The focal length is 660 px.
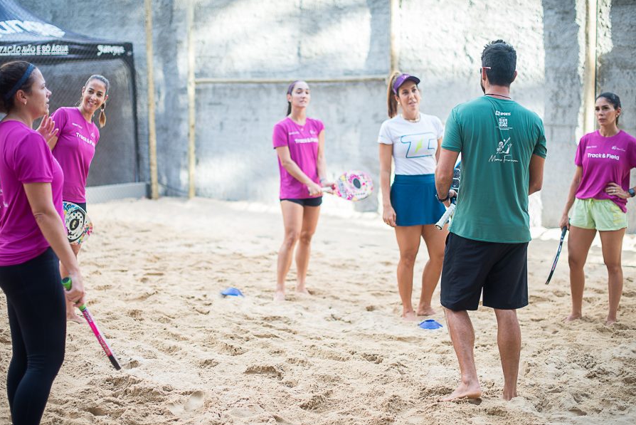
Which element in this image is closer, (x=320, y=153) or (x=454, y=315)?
(x=454, y=315)

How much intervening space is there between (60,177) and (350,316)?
2890 mm

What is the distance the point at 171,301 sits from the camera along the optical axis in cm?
530

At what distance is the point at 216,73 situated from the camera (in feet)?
35.4

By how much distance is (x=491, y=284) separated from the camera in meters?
3.30

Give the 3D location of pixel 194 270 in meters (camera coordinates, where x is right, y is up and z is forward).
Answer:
(-1.21, -0.57, 6.38)

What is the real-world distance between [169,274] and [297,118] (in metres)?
2.04

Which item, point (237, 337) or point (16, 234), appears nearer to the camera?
point (16, 234)

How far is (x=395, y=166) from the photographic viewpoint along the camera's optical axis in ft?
15.9

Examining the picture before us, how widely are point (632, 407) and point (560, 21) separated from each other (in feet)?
19.7

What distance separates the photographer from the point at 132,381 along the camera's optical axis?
3.62 meters

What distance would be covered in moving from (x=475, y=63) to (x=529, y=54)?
2.32 ft

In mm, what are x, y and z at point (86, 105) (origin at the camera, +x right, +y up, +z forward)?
(-1645, 763, 4639)

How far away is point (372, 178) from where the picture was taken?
9.64 m

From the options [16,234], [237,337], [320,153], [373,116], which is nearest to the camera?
[16,234]

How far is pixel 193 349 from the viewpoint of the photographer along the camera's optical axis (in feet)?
13.8

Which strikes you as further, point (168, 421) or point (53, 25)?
point (53, 25)

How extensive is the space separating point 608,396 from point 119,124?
9.56 meters

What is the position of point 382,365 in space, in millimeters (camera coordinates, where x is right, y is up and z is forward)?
(388, -921, 3950)

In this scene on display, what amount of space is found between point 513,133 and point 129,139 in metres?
9.20

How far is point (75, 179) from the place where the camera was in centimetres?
457

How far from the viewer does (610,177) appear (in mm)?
4604

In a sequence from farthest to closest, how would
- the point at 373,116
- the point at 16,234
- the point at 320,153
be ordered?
the point at 373,116, the point at 320,153, the point at 16,234
